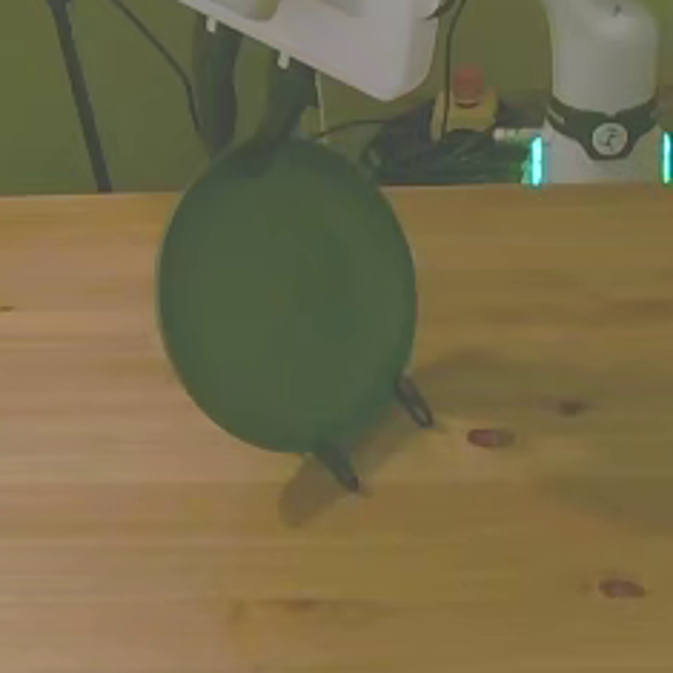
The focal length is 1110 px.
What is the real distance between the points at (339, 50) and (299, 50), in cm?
2.6
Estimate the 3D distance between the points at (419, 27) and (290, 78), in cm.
8.9
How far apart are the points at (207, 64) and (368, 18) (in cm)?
12.3
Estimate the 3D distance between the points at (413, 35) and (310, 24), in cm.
5.8
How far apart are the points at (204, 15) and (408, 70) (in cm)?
13.1
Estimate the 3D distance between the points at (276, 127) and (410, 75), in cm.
9.8
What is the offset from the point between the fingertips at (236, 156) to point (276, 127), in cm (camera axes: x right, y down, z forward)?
3.0, -1.2, -4.1
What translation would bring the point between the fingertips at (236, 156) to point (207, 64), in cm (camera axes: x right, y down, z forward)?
-0.9, -4.9, -3.9
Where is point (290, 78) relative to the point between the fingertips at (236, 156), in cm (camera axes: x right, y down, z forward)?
4.1, -3.6, -6.3
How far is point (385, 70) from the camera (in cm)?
57.2
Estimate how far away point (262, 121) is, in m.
0.64
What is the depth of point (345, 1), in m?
0.57
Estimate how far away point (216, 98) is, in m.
0.65
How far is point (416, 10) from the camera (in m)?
0.56
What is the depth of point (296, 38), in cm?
58.9
